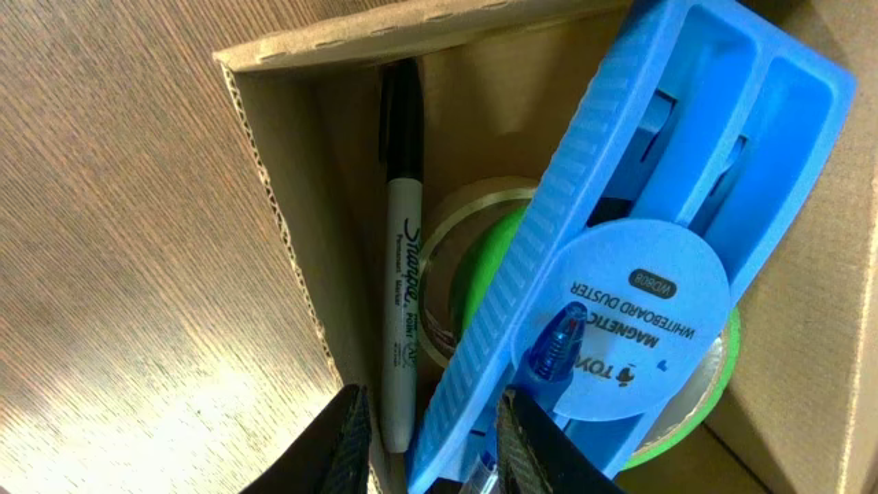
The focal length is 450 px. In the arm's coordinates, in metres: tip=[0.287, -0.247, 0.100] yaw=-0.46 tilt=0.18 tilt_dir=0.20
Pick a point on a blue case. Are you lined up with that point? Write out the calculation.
Blue case: at (705, 125)
Going straight down, the gripper lands at: (417, 313)
Offset right in the picture: about 0.059 m
Offset up in the picture: about 0.057 m
Picture right, in the arm's axes = (cos(yaw), sin(yaw)) = (cos(-0.46), sin(-0.46)) = (0.896, -0.444)
Picture up, in the arm's axes = (-sin(yaw), cos(yaw)) = (0.444, 0.896)
Move = offset right * picture right + offset up * picture up = 0.059 * (0.896, -0.444) + 0.057 * (0.444, 0.896) = (0.078, 0.025) m
Goal = tip + move = (0.287, -0.247) + (0.078, 0.025) = (0.365, -0.222) m
Distance to move = sqrt(0.078^2 + 0.025^2) = 0.082 m
Lined up (within 0.02 m)? 0.082 >= 0.02, so no
